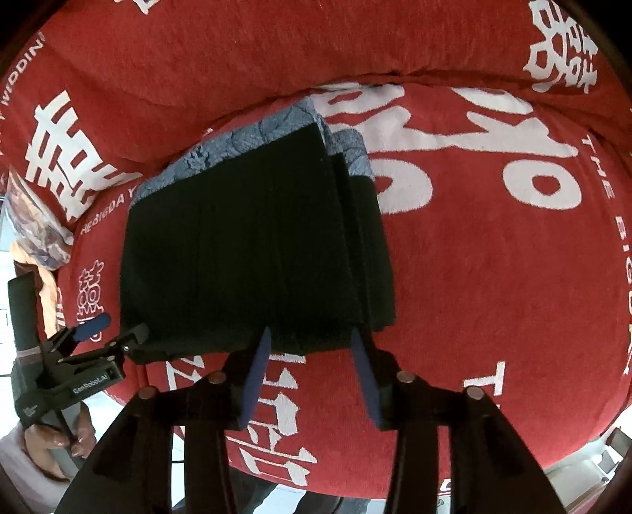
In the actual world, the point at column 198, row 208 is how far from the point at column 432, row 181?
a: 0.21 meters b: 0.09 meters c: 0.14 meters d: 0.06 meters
a

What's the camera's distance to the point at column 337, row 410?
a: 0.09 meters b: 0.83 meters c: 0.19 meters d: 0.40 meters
c

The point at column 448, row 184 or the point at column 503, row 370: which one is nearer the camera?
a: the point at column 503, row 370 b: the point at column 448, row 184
a

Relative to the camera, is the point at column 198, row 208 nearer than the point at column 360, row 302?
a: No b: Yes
a

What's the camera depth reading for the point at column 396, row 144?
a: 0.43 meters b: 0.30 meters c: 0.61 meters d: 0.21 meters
d

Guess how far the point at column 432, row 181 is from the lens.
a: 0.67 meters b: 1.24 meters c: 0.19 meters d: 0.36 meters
c

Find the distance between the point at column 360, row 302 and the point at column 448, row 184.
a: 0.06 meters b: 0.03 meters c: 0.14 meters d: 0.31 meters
c

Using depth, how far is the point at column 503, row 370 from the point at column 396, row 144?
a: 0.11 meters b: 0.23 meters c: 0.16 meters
b

